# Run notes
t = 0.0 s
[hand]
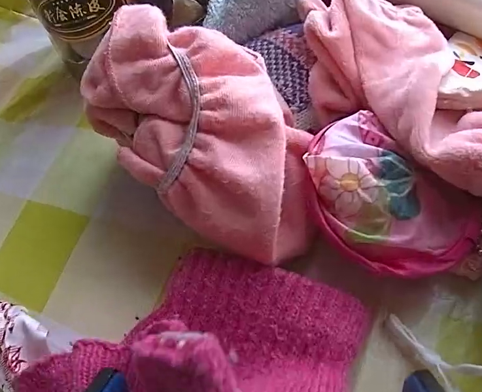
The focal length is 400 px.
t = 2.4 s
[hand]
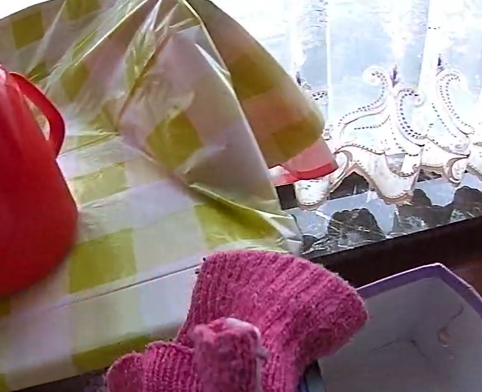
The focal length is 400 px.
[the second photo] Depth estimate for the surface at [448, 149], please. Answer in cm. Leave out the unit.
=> 98.3
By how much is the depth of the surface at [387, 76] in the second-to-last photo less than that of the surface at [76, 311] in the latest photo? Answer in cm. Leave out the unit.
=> 10.8
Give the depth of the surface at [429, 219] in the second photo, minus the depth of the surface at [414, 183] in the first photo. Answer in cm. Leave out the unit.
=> 94.5
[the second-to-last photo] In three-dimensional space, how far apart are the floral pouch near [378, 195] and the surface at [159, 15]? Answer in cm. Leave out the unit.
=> 10.6
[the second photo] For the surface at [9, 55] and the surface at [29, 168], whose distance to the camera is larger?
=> surface at [9, 55]
